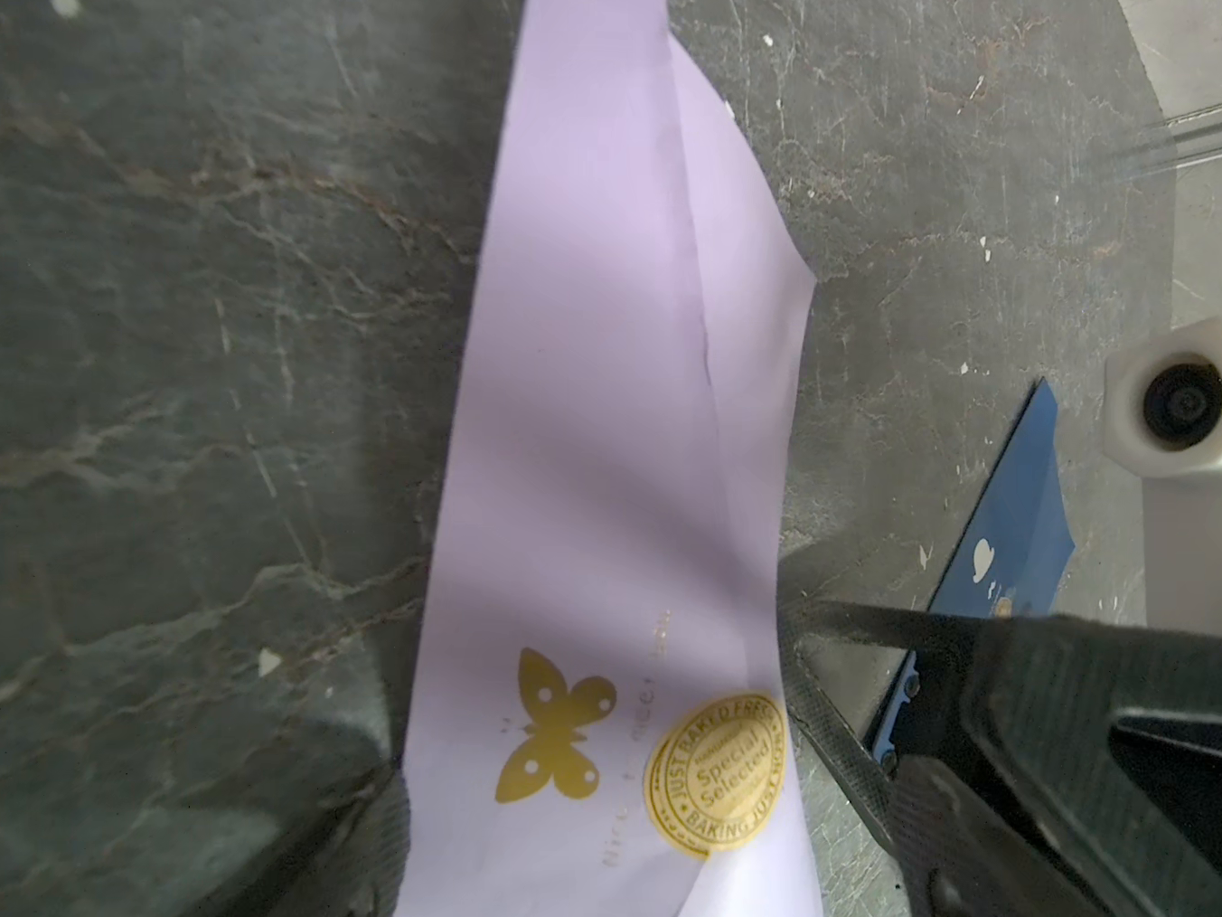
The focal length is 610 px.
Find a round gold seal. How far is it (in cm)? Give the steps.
Location: (712, 778)
Edges: (661, 830), (783, 718)
Size in the image = √((783 - 661)² + (830 - 718)²) = 166 px
Real size ≈ 3.7 cm
Distance = focal length × real size / size in the image = 610 × 3.7 / 166 = 13.6 cm
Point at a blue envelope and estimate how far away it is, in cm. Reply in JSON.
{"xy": [1013, 552], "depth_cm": 28.7}
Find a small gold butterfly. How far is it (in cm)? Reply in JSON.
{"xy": [561, 710], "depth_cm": 11.6}
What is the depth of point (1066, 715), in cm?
7.0
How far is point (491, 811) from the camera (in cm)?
10.7
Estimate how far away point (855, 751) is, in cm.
14.9
